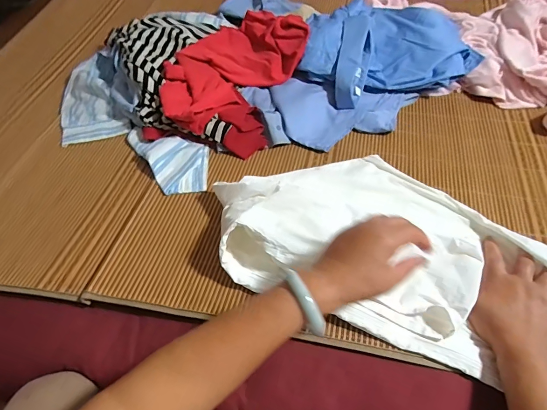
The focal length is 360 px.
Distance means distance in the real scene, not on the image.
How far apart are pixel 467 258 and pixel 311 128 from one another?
1.159 ft

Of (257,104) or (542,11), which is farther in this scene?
(542,11)

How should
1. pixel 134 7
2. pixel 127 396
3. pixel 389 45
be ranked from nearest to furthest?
pixel 127 396, pixel 389 45, pixel 134 7

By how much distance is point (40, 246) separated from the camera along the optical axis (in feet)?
1.792

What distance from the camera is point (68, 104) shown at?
0.766 meters

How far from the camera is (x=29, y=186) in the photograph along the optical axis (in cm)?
63.7

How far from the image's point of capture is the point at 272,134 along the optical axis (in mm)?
670

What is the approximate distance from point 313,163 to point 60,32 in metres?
0.765

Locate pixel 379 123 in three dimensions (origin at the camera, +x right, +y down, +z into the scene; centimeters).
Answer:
(19.9, -15.1, 67.6)

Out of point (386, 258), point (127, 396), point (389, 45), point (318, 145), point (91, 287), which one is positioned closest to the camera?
point (127, 396)

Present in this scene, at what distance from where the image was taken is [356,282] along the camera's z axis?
14.10 inches

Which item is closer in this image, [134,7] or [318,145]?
[318,145]

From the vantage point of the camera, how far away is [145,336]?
46.4 centimetres

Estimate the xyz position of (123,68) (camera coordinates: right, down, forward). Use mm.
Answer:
(-295, -268, 724)

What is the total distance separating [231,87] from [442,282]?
52.1 cm

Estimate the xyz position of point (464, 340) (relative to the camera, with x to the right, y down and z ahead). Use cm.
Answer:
(23.5, 16.7, 42.8)

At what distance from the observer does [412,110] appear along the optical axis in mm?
719

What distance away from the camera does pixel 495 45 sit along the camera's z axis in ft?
2.552

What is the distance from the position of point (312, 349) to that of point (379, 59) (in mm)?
607

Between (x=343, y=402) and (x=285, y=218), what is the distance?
240 mm

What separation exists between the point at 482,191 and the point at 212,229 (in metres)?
0.454

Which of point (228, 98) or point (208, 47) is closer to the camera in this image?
point (228, 98)

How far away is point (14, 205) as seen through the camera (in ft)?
2.000
